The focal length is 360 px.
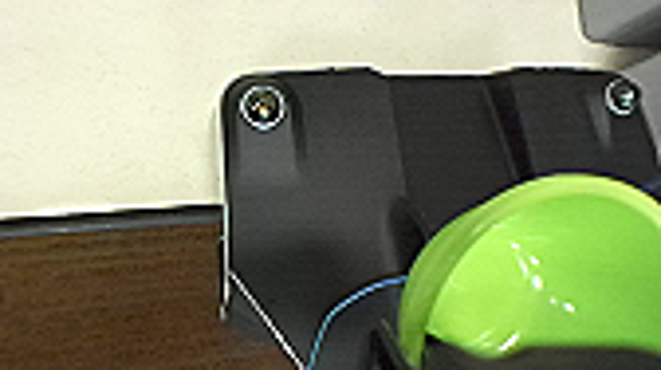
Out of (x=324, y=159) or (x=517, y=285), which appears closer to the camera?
(x=517, y=285)

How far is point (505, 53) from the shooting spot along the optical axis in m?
0.856

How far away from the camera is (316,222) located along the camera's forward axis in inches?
17.13

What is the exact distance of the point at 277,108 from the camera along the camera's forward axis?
1.483ft

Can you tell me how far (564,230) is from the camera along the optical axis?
135mm

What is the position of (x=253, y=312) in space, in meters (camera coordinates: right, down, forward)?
(-0.086, 0.144, 0.403)

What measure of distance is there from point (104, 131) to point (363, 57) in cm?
53.9

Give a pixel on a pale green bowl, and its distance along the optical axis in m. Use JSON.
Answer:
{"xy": [537, 277], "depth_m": 0.148}

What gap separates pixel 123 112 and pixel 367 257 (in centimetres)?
53.6

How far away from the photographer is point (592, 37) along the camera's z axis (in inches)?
35.86

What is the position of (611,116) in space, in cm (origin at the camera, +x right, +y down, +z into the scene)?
(43.2, -10.6, 54.7)

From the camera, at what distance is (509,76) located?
538 mm

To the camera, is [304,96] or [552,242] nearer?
[552,242]

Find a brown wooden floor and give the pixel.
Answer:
[108, 297]

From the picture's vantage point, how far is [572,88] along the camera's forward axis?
0.550 metres

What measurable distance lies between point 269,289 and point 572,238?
33.0 centimetres

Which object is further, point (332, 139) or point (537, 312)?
point (332, 139)

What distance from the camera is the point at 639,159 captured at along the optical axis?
538 mm

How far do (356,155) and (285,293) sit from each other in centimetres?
19.2
